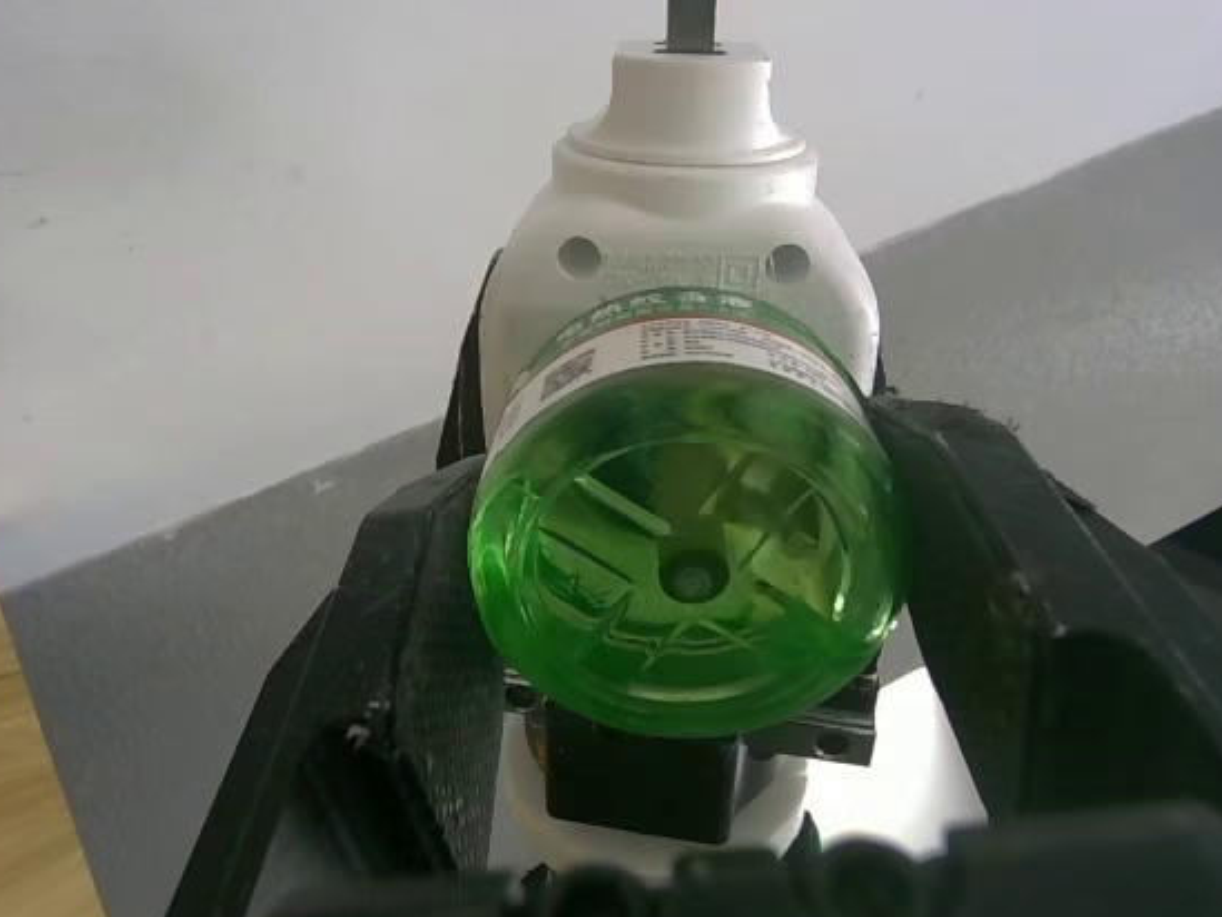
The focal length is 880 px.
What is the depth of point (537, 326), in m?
0.11
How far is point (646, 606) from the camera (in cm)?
8.9
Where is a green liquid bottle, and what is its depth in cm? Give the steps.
Pixel: (686, 519)
Edges: (679, 736), (697, 291)
Span in pixels = √((697 - 679)² + (736 - 291)²) = 445 px
Physical span ≈ 4.7 cm
Distance from the camera = focal length × physical span / span in pixels = 880 × 4.7 / 445 = 9.3 cm
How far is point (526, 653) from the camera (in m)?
0.09
